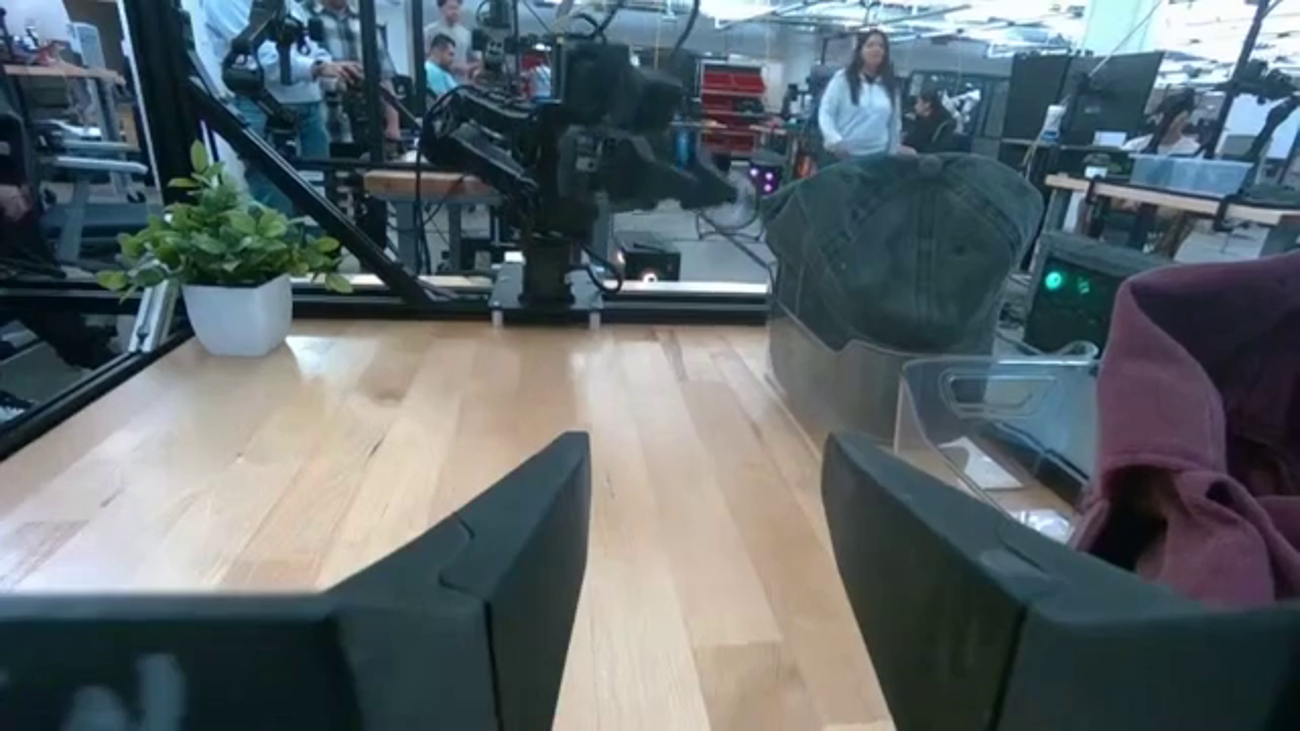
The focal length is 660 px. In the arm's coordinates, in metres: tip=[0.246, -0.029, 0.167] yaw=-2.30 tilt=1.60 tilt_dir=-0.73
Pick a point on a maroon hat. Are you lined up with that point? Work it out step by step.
Maroon hat: pixel (1199, 439)
Spot straight below the gripper: below the image
Error right in the image ≈ 0.169 m
Error up in the image ≈ 0.095 m
Image right, in the arm's axes = (cos(yaw), sin(yaw)) = (cos(-2.30), sin(-2.30)) = (-0.666, -0.746)
Image up, in the arm's axes = (-sin(yaw), cos(yaw)) = (0.746, -0.666)
Move = error right × image right + error up × image up = 0.169 × (-0.666, -0.746) + 0.095 × (0.746, -0.666) = (-0.042, -0.189) m
Target = tip + move = (0.246, -0.029) + (-0.042, -0.189) = (0.204, -0.218) m
Distance to move = √((-0.042)² + (-0.189)²) = 0.194 m
Lined up (within 0.02 m)? 0.194 ≥ 0.02, so no
